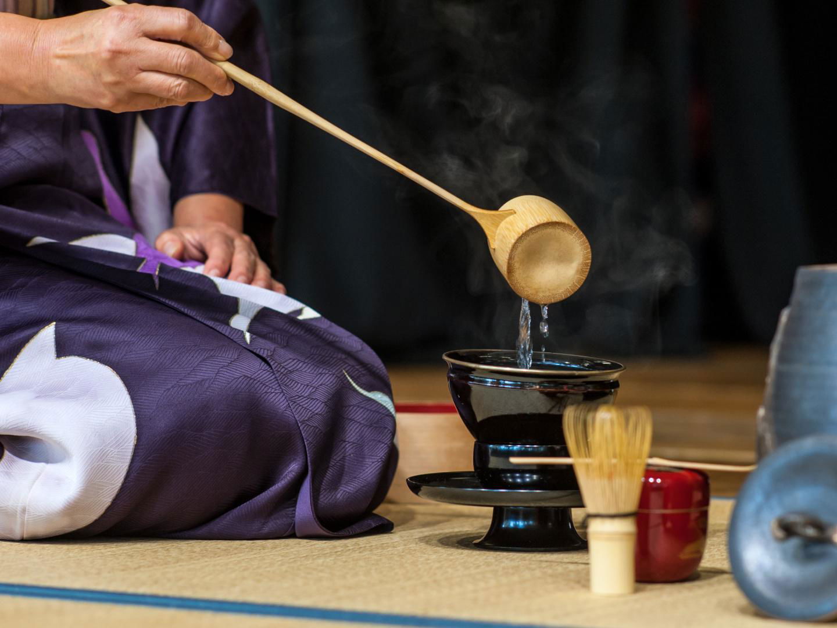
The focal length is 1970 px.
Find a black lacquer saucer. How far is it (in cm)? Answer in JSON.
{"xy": [510, 512], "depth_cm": 136.4}
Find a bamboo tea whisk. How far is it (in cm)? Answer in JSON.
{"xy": [610, 487], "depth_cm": 115.3}
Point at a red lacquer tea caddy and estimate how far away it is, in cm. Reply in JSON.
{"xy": [671, 524], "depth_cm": 121.5}
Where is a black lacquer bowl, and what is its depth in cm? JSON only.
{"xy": [519, 432], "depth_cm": 133.9}
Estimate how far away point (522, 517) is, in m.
1.363
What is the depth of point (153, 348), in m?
1.392
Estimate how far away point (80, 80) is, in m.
1.360
